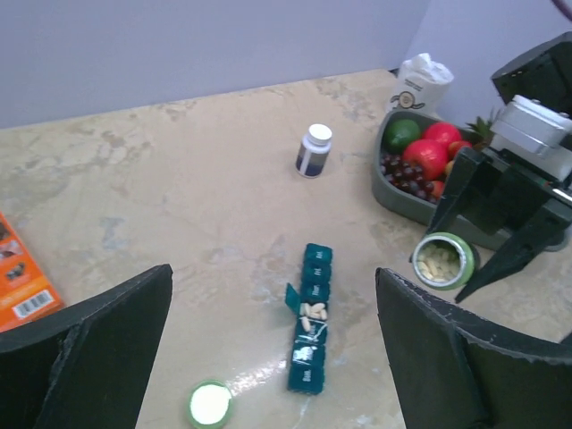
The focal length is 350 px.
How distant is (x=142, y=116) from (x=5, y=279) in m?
0.358

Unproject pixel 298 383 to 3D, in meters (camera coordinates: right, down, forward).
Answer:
(0.008, 0.187, 0.390)

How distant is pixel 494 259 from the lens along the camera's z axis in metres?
0.300

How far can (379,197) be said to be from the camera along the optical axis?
23.86 inches

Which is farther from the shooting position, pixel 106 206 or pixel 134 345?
pixel 106 206

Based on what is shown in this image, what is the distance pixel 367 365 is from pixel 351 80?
2.213 feet

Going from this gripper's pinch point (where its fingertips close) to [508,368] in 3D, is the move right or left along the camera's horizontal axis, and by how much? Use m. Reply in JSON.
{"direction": "right", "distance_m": 0.045}

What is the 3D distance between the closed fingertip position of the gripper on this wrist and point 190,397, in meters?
0.311

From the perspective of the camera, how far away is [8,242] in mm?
423

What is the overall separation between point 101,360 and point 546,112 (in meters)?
0.286

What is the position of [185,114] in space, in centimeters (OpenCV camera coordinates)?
(-20.3, -19.6, 66.4)

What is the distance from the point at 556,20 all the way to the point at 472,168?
0.586 m

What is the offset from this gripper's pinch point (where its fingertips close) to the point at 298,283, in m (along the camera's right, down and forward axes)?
(0.017, 0.070, 0.348)

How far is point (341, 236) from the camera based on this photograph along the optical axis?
561mm

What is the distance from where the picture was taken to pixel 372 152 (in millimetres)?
704

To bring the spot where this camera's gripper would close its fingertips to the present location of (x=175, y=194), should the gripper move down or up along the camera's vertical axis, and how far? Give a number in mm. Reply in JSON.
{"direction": "up", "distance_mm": 60}

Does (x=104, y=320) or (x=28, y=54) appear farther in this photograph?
(x=28, y=54)

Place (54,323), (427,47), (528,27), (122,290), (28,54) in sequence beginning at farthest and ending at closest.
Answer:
(427,47)
(528,27)
(28,54)
(122,290)
(54,323)

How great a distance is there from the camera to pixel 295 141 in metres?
0.678

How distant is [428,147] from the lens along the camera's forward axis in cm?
62.9

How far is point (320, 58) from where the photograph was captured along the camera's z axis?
2.615 ft

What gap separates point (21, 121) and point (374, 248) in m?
0.614

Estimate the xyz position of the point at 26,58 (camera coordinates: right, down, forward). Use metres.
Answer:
(-0.393, -0.235, 0.511)

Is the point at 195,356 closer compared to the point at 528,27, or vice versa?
the point at 195,356

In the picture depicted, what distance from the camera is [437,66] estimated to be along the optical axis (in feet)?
2.330

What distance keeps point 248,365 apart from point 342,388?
0.386ft

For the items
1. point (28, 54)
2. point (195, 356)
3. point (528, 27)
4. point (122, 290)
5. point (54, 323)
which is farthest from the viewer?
point (528, 27)
